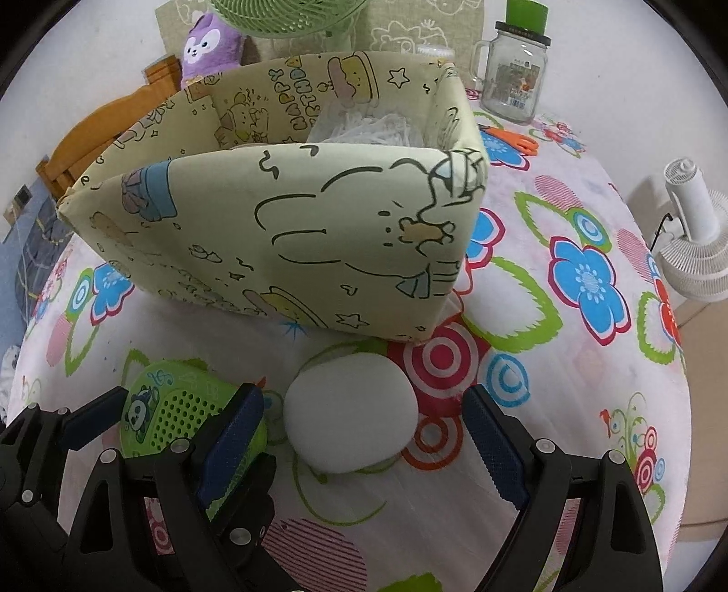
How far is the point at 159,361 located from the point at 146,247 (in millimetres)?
69

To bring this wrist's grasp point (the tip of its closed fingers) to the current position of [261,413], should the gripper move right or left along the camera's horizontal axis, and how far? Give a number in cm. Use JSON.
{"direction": "left", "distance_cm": 4.4}

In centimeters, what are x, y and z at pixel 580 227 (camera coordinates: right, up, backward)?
(18.3, 7.0, -17.4)

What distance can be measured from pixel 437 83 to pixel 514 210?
0.110 meters

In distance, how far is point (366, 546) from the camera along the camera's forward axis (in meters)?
0.092

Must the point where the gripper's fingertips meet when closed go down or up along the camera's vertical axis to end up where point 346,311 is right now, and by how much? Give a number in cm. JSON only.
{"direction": "up", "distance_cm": 3.7}

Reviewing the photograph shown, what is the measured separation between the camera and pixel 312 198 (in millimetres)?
62

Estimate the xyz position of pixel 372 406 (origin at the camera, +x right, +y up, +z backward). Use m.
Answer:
(0.004, -0.038, -0.108)

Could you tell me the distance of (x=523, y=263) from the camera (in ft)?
0.516

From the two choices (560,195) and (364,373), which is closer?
(364,373)

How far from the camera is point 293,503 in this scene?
0.338 feet

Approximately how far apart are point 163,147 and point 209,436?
0.629ft

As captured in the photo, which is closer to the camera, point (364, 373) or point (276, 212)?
point (276, 212)

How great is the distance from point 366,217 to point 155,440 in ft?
0.481

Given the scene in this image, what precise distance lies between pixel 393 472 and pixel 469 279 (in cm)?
11.1

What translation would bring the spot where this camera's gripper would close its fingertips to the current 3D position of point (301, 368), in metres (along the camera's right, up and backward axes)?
(-0.031, 0.009, -0.004)

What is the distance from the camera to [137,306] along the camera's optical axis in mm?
158

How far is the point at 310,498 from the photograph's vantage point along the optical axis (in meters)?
0.104

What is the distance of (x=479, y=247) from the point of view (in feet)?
0.539

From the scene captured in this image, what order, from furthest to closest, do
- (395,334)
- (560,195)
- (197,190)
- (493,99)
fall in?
1. (493,99)
2. (560,195)
3. (395,334)
4. (197,190)

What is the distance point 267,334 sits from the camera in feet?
0.471

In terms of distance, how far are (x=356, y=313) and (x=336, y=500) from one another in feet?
0.276

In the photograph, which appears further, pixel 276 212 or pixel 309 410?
pixel 309 410

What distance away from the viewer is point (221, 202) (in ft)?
0.216

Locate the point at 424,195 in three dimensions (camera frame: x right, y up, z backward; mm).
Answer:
(14, 26, -57)

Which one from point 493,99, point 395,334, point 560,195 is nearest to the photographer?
point 395,334

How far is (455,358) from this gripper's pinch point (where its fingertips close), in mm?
47
